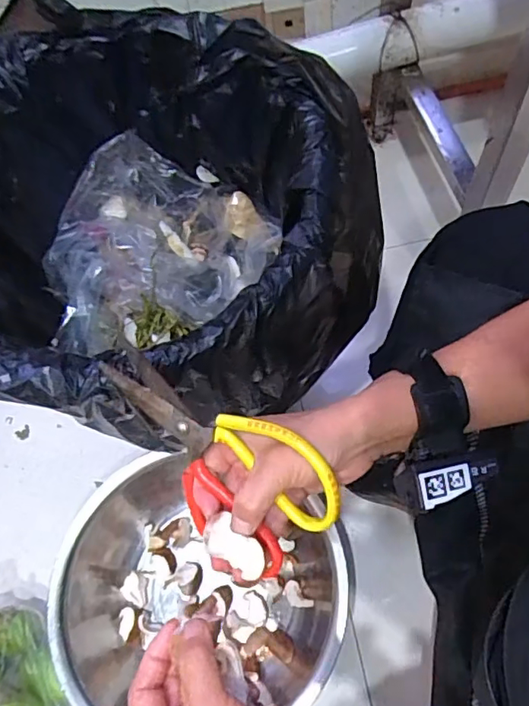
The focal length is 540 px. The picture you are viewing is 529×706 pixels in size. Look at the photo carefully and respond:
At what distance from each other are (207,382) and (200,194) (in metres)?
0.36

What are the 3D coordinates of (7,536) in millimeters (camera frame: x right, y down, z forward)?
(-391, 279, 839)

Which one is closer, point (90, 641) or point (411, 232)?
point (90, 641)

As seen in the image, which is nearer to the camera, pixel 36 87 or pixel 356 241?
pixel 356 241

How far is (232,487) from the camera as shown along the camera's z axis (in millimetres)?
382

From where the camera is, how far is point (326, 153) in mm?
487

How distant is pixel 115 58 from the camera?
592 millimetres

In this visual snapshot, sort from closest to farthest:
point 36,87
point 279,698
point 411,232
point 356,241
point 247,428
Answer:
1. point 247,428
2. point 356,241
3. point 36,87
4. point 279,698
5. point 411,232

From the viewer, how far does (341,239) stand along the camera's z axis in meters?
0.52

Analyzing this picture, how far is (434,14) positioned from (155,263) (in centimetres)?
59.0

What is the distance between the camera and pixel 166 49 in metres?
0.56

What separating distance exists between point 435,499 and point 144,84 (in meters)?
0.55

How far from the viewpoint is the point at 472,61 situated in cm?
105.6

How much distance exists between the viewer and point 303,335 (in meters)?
0.58

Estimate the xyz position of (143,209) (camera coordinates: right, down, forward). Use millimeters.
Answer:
(-161, -193, 726)

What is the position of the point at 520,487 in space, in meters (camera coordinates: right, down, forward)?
(0.213, 0.112, 0.436)

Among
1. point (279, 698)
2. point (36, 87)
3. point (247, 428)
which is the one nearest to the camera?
point (247, 428)

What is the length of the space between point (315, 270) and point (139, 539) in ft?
1.76

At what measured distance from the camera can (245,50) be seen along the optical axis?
1.737ft

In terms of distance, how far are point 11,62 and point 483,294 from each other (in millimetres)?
550

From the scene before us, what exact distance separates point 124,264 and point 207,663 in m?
0.47

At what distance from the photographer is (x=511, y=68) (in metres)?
1.13

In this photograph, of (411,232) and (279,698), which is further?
(411,232)
